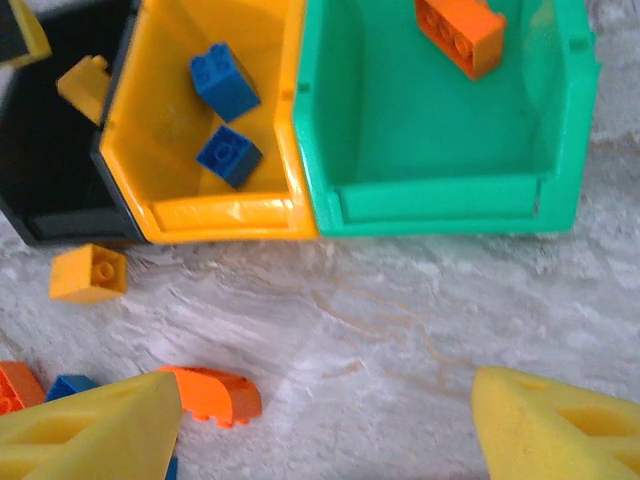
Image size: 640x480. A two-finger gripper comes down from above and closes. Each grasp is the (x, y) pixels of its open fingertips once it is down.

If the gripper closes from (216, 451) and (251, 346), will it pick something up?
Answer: Yes

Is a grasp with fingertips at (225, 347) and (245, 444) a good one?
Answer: Yes

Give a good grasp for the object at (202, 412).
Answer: [[221, 437], [239, 356]]

